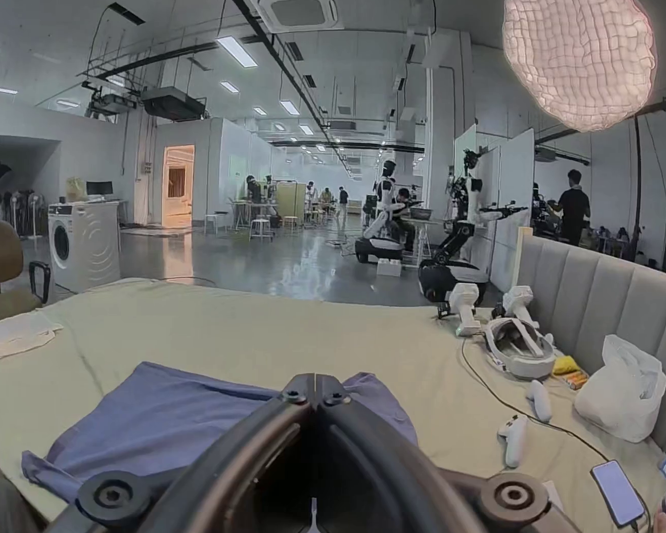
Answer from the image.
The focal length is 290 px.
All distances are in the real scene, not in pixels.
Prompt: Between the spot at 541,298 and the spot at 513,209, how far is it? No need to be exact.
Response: 185 cm

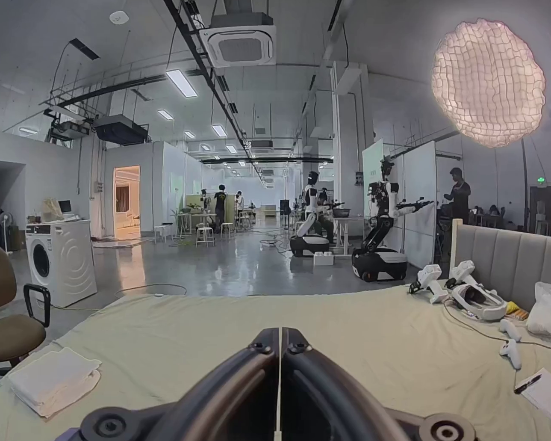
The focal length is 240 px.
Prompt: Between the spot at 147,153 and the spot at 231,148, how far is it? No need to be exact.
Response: 274 cm

